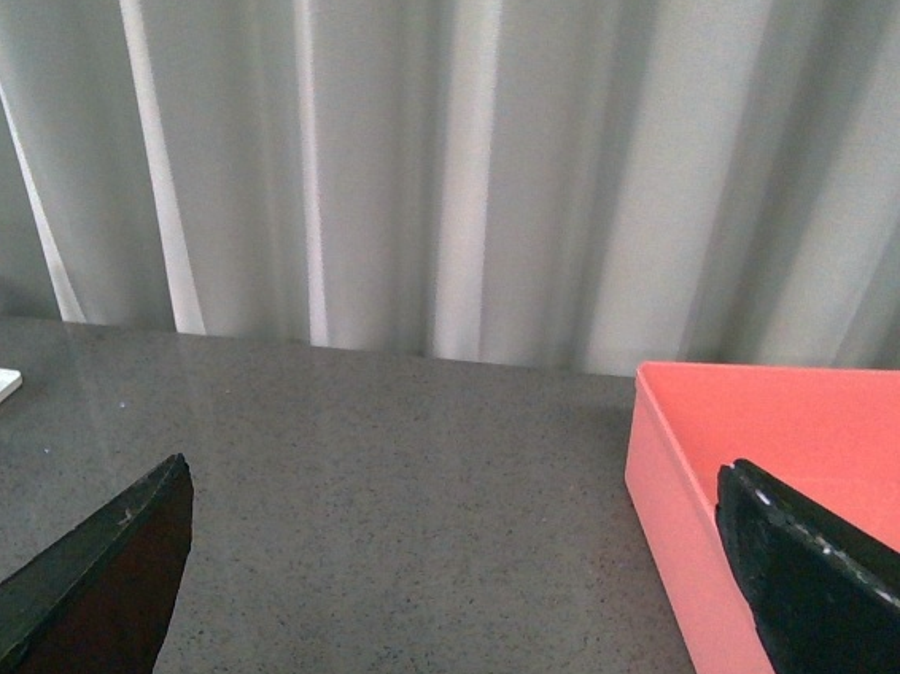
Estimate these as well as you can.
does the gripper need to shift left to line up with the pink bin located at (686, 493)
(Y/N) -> N
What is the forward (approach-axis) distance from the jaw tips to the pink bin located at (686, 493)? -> roughly 20 cm
